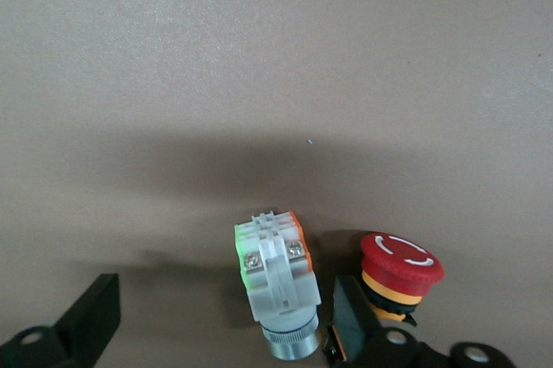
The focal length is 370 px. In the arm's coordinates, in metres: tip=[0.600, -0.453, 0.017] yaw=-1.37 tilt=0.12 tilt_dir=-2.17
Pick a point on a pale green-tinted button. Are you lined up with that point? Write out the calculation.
Pale green-tinted button: pixel (275, 278)
Going straight down, the gripper lands at: (227, 256)
Error right in the picture ~ 0.020 m
Error up in the picture ~ 0.003 m
Picture right, in the arm's axes = (cos(yaw), sin(yaw)) = (cos(-1.37), sin(-1.37)) = (0.199, -0.980)
Picture up, in the arm's axes = (-sin(yaw), cos(yaw)) = (0.980, 0.199)
Move = error right * picture right + error up * picture up = 0.020 * (0.199, -0.980) + 0.003 * (0.980, 0.199) = (0.007, -0.019) m
New position = tip + move = (0.600, -0.453) + (0.007, -0.019) = (0.607, -0.472) m
Distance to move = sqrt(0.007**2 + (-0.019)**2) = 0.02025 m
Lined up (within 0.02 m)? 0.02025 >= 0.02, so no
